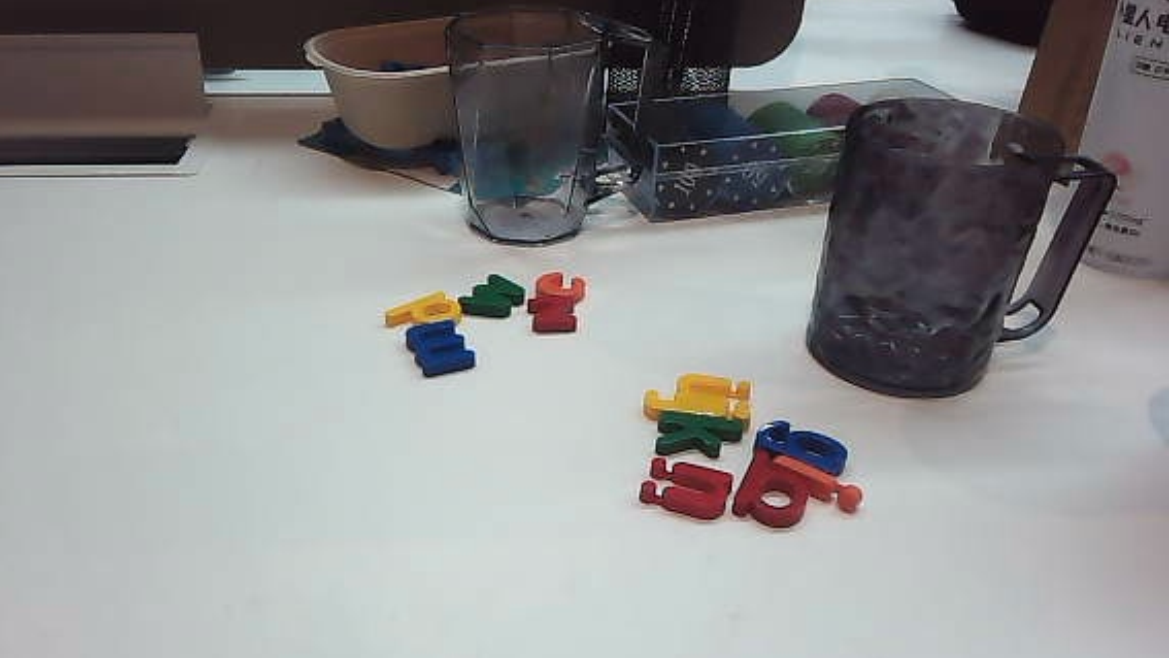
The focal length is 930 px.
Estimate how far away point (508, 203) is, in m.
0.48
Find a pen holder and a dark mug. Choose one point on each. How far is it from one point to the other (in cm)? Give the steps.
Pen holder: at (675, 19), depth ≈ 57.8 cm
Dark mug: at (932, 246), depth ≈ 34.4 cm
Gap in the image plane ≈ 18.3 cm
Depth gap = 57.8 − 34.4 = 23.4 cm
Total distance = √(gap in the image plane² + depth gap²) = √(18.3² + 23.4²) = 29.7 cm
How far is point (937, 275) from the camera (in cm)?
34.9
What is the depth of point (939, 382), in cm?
37.5
